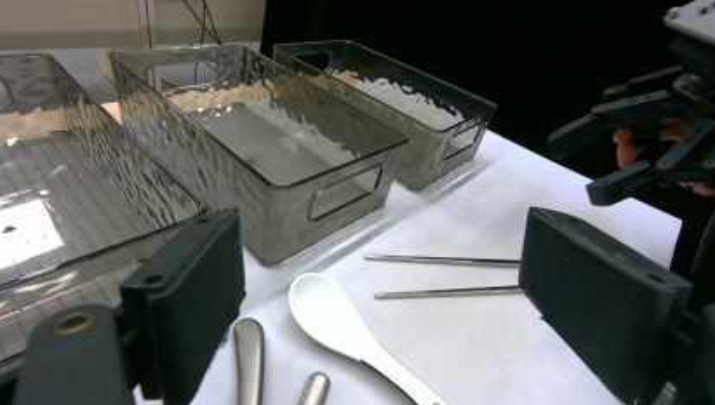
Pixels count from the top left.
Q1. How far does pixel <404, 391> lie from the point of view of this shot? A rough figure will do. Tell me briefly.
A1. About 22 cm from the camera.

Q2. Is pixel <474, 329> less than 60 cm away from where the picture was taken?
A2. Yep.

Q3. Is pixel <65, 244> less than 50 cm from the camera?
A3. Yep.

Q4. Which one's further back, pixel <712, 162> or pixel <608, 348>? Tell me briefly.
A4. Pixel <712, 162>, I'd say.

Q5. depth of pixel <374, 343>
A rough figure will do. Tell me briefly.
A5. Roughly 24 cm from the viewpoint.

Q6. What's the depth of pixel <533, 336> in this frame? A rough figure will do. Tell me briefly.
A6. It's roughly 29 cm from the lens.

